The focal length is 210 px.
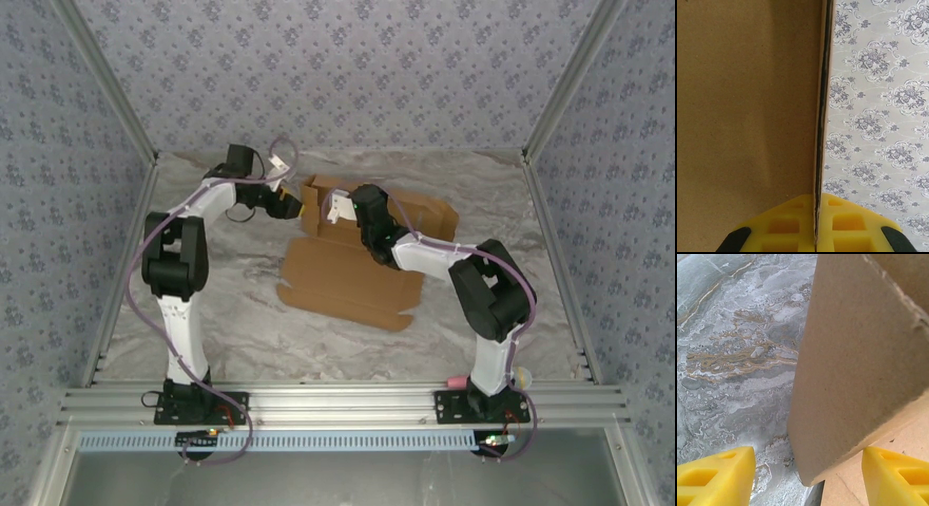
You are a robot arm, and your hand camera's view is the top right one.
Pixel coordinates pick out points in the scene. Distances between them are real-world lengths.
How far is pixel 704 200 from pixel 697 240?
1.37 inches

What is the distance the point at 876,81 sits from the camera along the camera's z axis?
0.347 m

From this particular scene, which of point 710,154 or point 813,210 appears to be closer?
point 813,210

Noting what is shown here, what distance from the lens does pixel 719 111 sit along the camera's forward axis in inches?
4.43

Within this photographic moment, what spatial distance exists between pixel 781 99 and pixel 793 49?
0.025 m

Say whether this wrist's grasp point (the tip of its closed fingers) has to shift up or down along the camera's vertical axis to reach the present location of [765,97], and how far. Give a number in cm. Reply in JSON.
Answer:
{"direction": "up", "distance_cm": 5.0}

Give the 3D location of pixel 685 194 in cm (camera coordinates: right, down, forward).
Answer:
(-7.4, 4.3, 13.2)

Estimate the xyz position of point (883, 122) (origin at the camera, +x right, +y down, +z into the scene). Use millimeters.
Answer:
(150, -7, 373)

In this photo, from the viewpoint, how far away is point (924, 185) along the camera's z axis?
39.8 cm

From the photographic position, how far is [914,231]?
454 mm

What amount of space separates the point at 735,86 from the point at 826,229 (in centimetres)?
8.1

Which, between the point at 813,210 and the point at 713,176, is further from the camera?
the point at 713,176

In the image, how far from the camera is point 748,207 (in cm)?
12.6

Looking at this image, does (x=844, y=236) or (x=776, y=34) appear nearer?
(x=844, y=236)

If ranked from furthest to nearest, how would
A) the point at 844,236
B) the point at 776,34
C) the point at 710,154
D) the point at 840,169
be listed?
1. the point at 840,169
2. the point at 710,154
3. the point at 776,34
4. the point at 844,236

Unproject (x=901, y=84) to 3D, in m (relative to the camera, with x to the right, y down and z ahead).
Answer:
(0.165, -0.070, 0.334)

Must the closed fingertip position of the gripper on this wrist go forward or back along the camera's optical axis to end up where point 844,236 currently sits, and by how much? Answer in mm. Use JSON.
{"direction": "back", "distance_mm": 34}

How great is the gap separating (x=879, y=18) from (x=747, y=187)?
1.019ft

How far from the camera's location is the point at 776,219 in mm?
72

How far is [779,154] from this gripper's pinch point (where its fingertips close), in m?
0.035

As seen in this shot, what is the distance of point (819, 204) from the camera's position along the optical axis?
2.86 inches

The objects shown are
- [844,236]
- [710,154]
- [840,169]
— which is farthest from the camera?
[840,169]

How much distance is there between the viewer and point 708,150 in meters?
0.121

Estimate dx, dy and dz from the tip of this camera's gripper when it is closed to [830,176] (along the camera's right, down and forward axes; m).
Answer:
(0.059, 0.082, 0.380)

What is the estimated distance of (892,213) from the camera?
1.492 ft

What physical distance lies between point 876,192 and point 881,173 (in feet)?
0.181

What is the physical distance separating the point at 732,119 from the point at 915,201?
0.444 m
